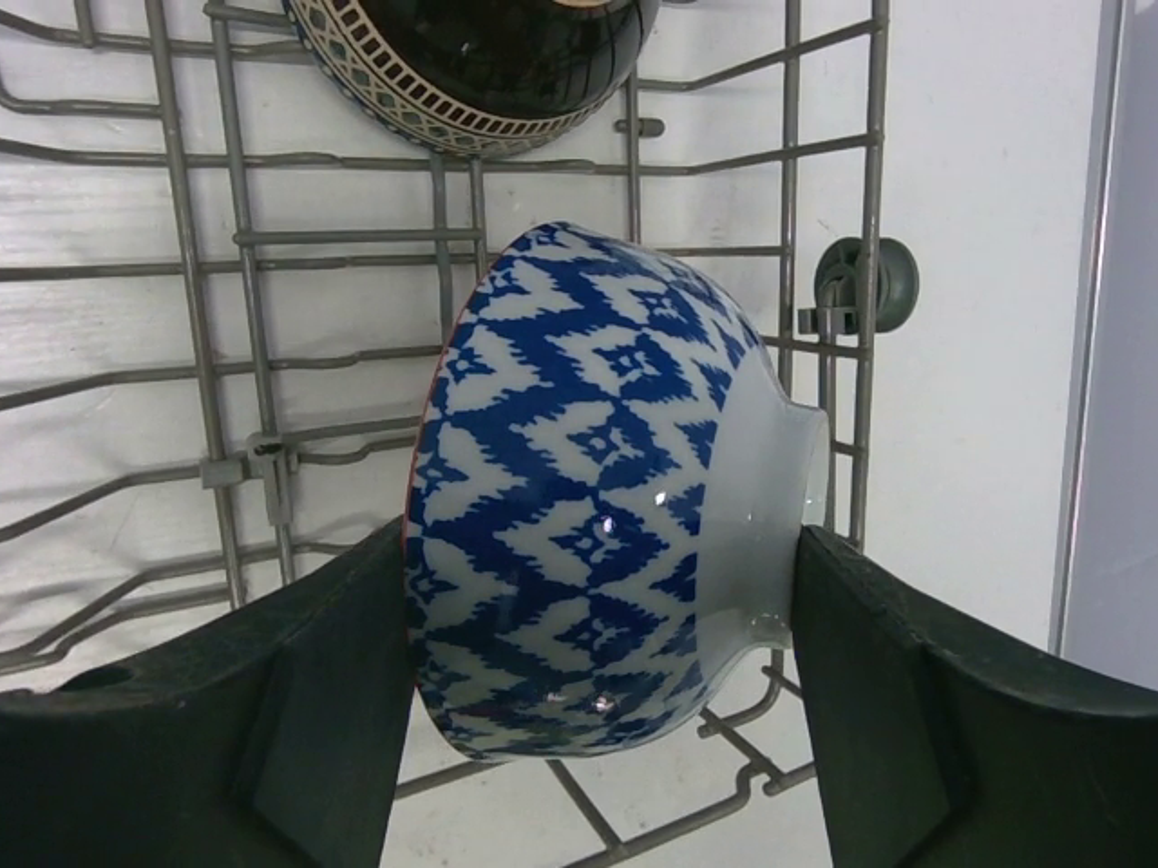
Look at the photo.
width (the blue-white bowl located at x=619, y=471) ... 6 cm
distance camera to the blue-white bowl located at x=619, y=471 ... 11 cm
